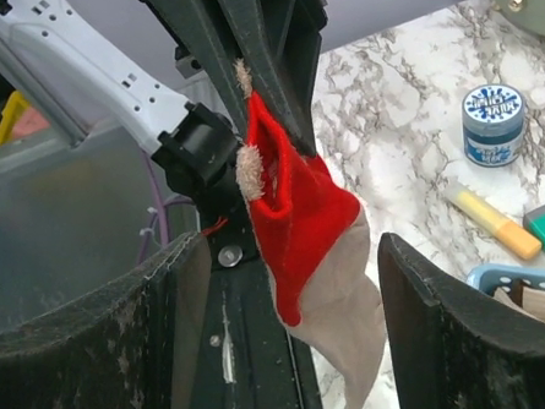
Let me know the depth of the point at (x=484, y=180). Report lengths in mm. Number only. 523
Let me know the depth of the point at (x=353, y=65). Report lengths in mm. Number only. 719
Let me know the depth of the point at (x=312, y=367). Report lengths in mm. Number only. 473
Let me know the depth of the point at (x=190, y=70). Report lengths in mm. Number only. 237
